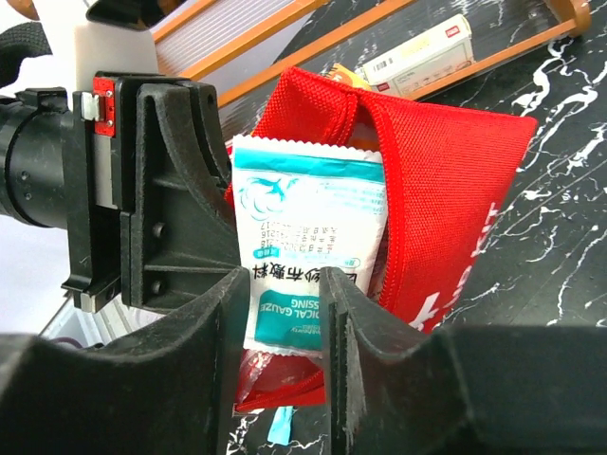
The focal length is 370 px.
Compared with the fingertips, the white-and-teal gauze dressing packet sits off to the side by 0.4 inches to the right.
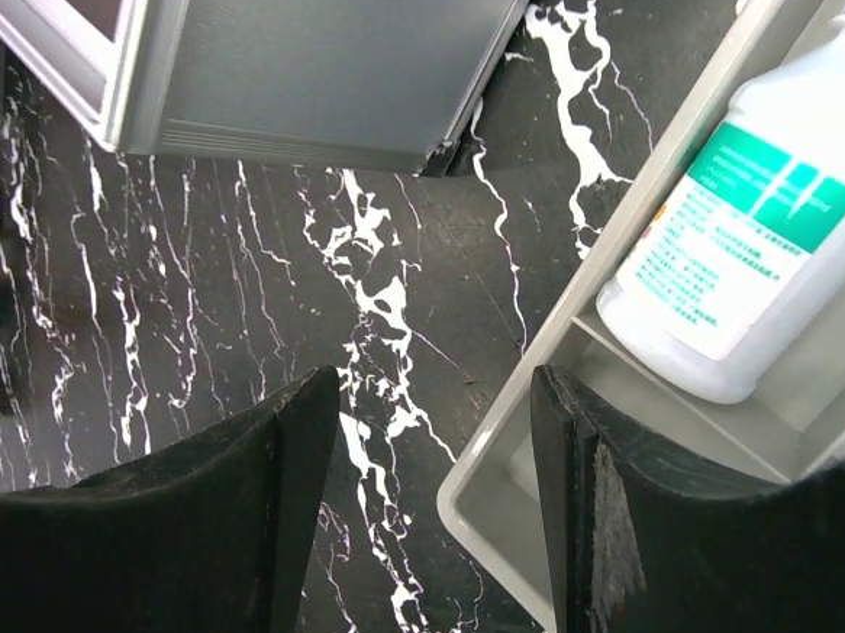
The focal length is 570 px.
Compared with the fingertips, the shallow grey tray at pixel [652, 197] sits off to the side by 2.2 inches to the right.
